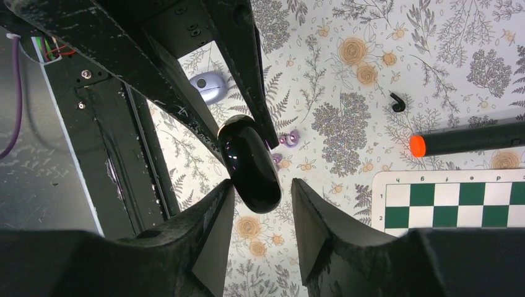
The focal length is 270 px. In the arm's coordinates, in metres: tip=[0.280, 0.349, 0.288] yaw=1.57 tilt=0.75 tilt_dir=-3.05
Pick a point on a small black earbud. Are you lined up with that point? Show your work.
Small black earbud: at (398, 107)
Spot straight below the gripper: (263, 184)
Error right in the image ≈ 0.176 m
Error up in the image ≈ 0.050 m
Image right, in the arm's axes = (cos(yaw), sin(yaw)) = (cos(1.57), sin(1.57)) = (0.001, 1.000)
Image up, in the arm's axes = (-sin(yaw), cos(yaw)) = (-1.000, 0.001)
Move = error right · image right + error up · image up = 0.176 · (0.001, 1.000) + 0.050 · (-1.000, 0.001) = (-0.050, 0.176) m
Goal = tip + move = (0.280, 0.349) + (-0.050, 0.176) = (0.230, 0.525) m
Distance to move = √((-0.050)² + 0.176²) = 0.183 m
Lined up (within 0.02 m)? 0.183 ≥ 0.02, so no
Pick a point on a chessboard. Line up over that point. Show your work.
Chessboard: at (452, 198)
Spot straight below the gripper: (263, 184)
Error right in the image ≈ 0.271 m
Error up in the image ≈ -0.090 m
Image right, in the arm's axes = (cos(yaw), sin(yaw)) = (cos(1.57), sin(1.57)) = (0.001, 1.000)
Image up, in the arm's axes = (-sin(yaw), cos(yaw)) = (-1.000, 0.001)
Move = error right · image right + error up · image up = 0.271 · (0.001, 1.000) + (-0.090) · (-1.000, 0.001) = (0.090, 0.271) m
Goal = tip + move = (0.280, 0.349) + (0.090, 0.271) = (0.370, 0.620) m
Distance to move = √(0.090² + 0.271²) = 0.286 m
Lined up already (within 0.02 m)? 0.286 ≥ 0.02, so no
